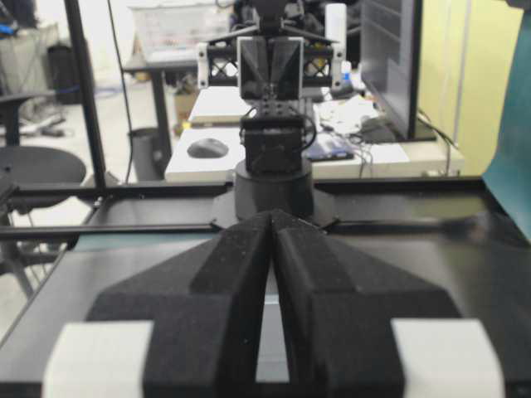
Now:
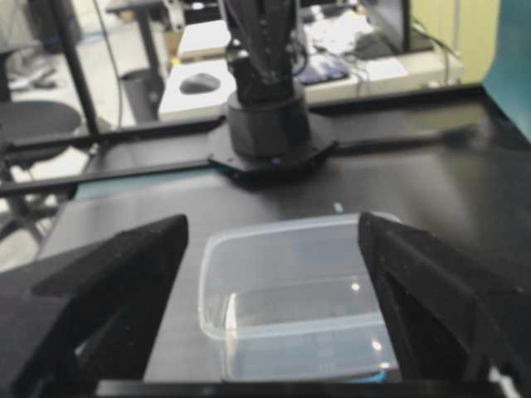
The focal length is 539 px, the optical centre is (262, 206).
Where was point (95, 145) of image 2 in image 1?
[100, 198]
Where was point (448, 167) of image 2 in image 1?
[446, 256]
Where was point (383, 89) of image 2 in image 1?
[386, 172]
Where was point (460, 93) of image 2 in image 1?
[461, 184]
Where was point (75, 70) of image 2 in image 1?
[90, 122]
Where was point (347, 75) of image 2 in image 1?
[351, 156]
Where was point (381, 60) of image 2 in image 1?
[385, 144]
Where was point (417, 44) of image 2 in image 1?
[421, 133]
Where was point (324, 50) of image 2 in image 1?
[331, 130]
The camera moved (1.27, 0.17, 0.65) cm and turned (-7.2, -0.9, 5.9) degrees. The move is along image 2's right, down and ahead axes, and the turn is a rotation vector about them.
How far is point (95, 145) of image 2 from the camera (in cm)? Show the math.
In image 1: (100, 198)
Lens distortion: small
Corrected for the turn = (100, 198) rotated by (7.2, 0.9, -5.9) degrees = (104, 146)
Disparity in x = 104 - 95 = 9 px, too small to triangulate
Depth by eye ≈ 91.2 cm
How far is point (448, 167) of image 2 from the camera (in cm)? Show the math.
In image 1: (446, 256)
Lens distortion: small
Corrected for the turn = (446, 256) rotated by (7.2, 0.9, -5.9) degrees = (456, 169)
Disparity in x = 456 - 448 = 8 px, too small to triangulate
Depth by eye ≈ 70.3 cm
